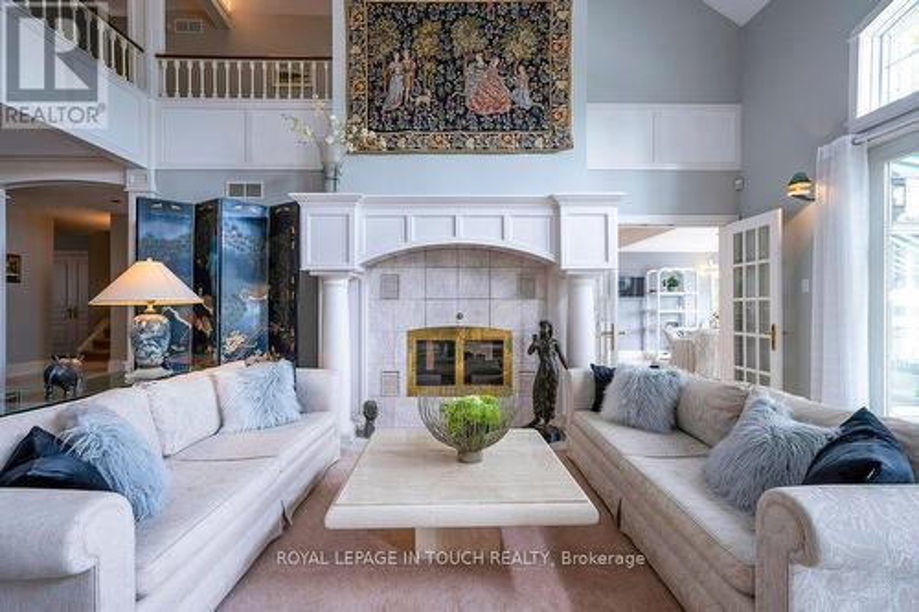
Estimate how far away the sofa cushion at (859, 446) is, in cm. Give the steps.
Opposite edges: (803, 481), (915, 481)
True size ≈ 32.8 cm
Size in pixels = 915 − 803 = 112 px
Focal length ≈ 490 px
Depth = focal length × true size ÷ size in pixels = 490 × 32.8 ÷ 112 = 143.5 cm
